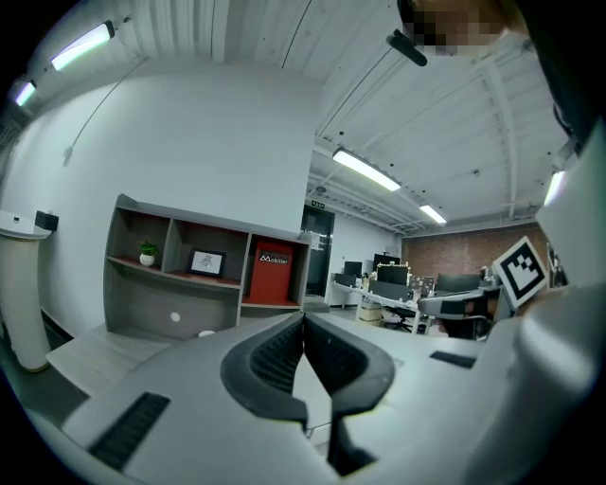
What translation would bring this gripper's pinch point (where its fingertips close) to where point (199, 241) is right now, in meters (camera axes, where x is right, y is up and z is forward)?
(-0.479, 0.062, 0.464)

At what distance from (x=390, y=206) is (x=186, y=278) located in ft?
13.866

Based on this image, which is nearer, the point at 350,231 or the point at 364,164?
the point at 364,164

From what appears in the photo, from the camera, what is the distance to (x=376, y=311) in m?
2.556

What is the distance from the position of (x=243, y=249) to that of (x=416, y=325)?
237.3cm

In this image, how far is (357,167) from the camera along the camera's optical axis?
5.552 feet

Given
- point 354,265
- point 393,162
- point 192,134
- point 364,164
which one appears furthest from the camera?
point 354,265

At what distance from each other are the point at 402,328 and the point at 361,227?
10.074 feet

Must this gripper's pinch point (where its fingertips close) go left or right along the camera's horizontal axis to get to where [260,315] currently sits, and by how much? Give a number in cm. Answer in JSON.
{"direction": "left", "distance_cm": 21.3}

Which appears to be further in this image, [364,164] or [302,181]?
[364,164]

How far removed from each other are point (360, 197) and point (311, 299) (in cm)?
286.7

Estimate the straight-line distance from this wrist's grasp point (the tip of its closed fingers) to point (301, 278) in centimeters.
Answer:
54.1

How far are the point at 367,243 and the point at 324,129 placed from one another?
3.704m

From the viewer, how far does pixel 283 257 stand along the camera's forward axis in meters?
0.667

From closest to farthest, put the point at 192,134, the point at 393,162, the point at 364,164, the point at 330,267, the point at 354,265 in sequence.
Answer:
1. the point at 192,134
2. the point at 364,164
3. the point at 393,162
4. the point at 354,265
5. the point at 330,267

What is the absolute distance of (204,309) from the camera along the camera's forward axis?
1.834 ft

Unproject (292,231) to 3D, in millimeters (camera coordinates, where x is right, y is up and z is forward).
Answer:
(-54, 60, 753)

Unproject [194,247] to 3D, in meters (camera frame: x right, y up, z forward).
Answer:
(-0.490, -0.022, 0.563)

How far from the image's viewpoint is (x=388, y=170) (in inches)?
86.96

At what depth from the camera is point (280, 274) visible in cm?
65.5

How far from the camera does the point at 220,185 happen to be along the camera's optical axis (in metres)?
0.625

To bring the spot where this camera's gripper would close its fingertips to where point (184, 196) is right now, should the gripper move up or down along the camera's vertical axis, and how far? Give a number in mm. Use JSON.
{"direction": "up", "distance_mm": 277}

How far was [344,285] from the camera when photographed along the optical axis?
10.632 feet

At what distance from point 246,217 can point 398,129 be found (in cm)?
212.0

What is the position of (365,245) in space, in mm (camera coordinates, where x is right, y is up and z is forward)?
(2019, -91, 4390)

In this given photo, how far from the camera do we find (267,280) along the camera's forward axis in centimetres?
62.8

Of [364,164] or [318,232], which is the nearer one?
[364,164]
